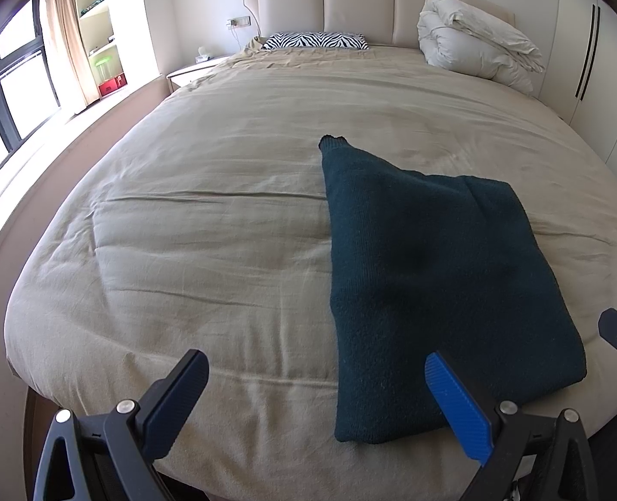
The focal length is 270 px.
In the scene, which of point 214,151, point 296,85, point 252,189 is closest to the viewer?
point 252,189

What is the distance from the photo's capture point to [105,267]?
9.71 inches

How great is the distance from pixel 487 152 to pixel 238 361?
1.743 ft

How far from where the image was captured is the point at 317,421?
0.506 ft

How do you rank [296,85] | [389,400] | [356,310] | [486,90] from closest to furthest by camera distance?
[389,400] → [356,310] → [296,85] → [486,90]

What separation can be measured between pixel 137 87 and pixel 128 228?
177.7 cm

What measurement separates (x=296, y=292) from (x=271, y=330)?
39 millimetres

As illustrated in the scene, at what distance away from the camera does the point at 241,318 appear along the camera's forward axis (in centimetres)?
20.5

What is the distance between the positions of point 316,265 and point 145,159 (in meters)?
0.40

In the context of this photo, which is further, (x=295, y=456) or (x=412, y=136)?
(x=412, y=136)

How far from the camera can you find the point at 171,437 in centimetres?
6.2

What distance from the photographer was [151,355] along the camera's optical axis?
0.605 feet

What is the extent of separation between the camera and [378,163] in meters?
0.26

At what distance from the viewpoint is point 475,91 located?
2.373 ft

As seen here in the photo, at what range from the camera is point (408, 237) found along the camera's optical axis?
20.5 centimetres

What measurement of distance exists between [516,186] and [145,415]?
510 millimetres

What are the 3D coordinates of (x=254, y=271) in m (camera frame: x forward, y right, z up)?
(0.234, -0.049, -0.019)

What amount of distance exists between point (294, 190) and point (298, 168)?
0.161 feet

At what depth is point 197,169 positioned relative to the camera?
0.35 m

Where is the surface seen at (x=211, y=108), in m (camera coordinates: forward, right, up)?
(0.531, -0.229, 0.341)

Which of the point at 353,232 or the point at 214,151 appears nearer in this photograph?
the point at 353,232

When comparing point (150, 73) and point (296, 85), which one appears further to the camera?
point (150, 73)

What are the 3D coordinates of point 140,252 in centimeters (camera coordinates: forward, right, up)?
(25.5, -19.1, 0.2)
